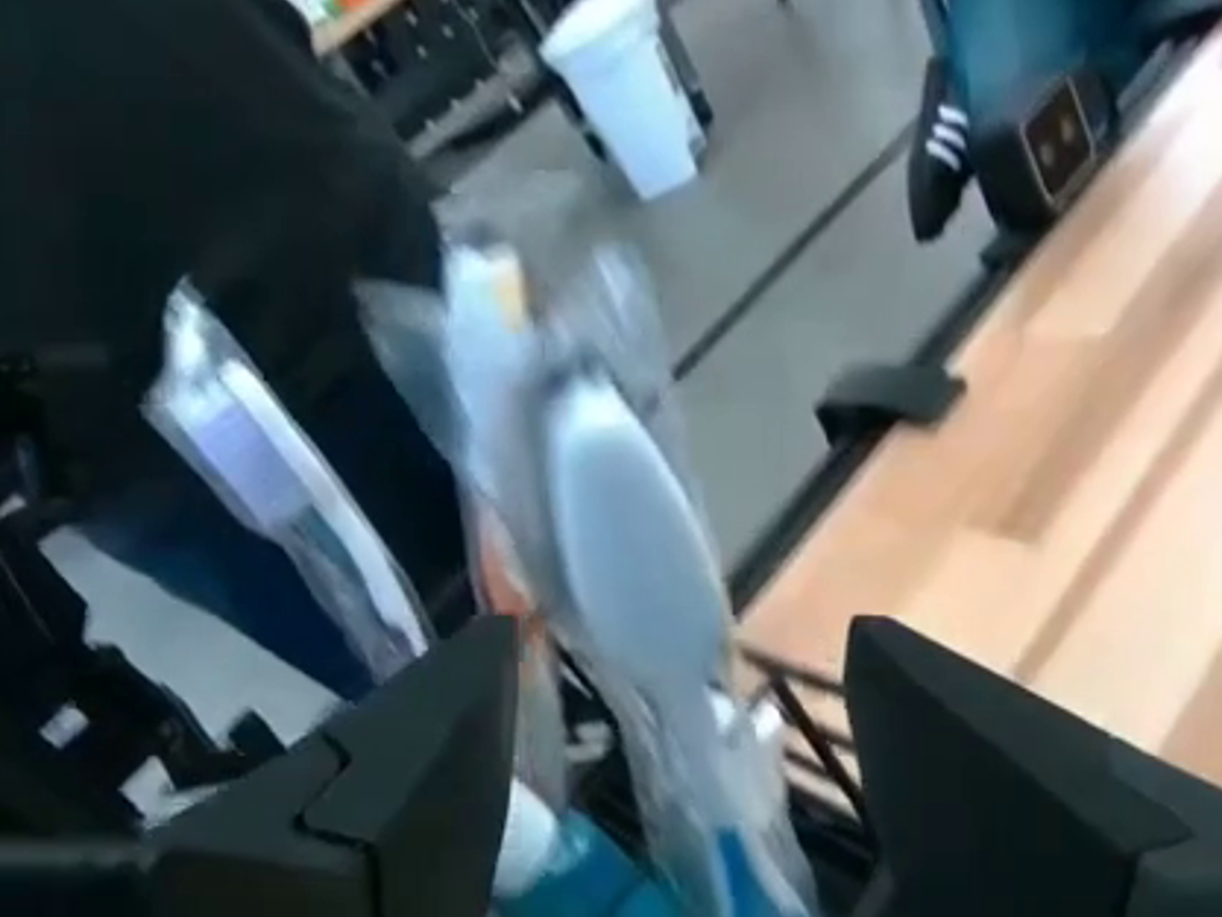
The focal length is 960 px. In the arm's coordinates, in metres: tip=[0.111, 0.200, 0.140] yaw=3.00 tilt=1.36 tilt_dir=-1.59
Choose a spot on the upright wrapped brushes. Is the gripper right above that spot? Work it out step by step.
Upright wrapped brushes: at (637, 546)
Spot straight below the gripper: below the image
Error right in the image ≈ -0.013 m
Error up in the image ≈ 0.045 m
Image right, in the arm's axes = (cos(yaw), sin(yaw)) = (cos(3.00), sin(3.00)) = (-0.990, 0.141)
Image up, in the arm's axes = (-sin(yaw), cos(yaw)) = (-0.141, -0.990)
Move = error right × image right + error up × image up = -0.013 × (-0.990, 0.141) + 0.045 × (-0.141, -0.990) = (0.007, -0.046) m
New position = tip + move = (0.111, 0.200) + (0.007, -0.046) = (0.118, 0.154) m
Length of the move = √(0.007² + (-0.046)²) = 0.047 m
Lined up (within 0.02 m)? 0.047 ≥ 0.02, so no
